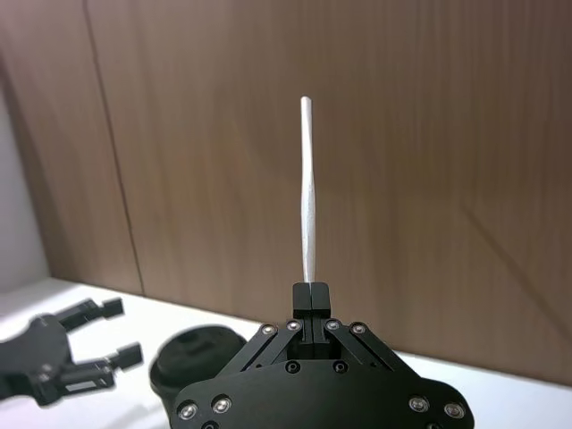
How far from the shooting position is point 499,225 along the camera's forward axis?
351 mm

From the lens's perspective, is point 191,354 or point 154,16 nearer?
point 191,354

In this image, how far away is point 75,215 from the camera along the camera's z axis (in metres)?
0.733

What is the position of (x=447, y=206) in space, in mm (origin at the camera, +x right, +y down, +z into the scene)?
(169, -8, 370)

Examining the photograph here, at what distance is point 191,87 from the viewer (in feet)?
1.608

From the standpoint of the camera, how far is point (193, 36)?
464 millimetres

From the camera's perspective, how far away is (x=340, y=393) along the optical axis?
0.105m

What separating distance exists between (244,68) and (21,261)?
2.409ft

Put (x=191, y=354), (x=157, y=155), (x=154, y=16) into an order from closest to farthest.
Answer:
(x=191, y=354) → (x=154, y=16) → (x=157, y=155)

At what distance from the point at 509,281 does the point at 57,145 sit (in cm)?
78.8

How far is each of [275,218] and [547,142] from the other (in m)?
0.311

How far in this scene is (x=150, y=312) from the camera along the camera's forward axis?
57.9 cm

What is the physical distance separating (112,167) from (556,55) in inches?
25.16

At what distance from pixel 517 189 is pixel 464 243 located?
74mm

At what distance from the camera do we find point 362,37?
36.4 centimetres

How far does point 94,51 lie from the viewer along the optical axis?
0.563 m

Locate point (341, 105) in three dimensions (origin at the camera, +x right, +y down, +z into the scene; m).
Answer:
(0.061, -0.123, 0.395)

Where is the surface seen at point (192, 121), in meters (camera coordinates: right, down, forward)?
(-0.138, -0.134, 0.507)

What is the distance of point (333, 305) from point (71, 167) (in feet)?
1.882

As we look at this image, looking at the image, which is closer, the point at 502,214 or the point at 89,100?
the point at 502,214

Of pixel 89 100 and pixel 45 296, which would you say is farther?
pixel 45 296

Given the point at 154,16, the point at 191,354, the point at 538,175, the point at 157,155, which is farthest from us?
the point at 157,155

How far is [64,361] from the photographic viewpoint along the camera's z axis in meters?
0.274
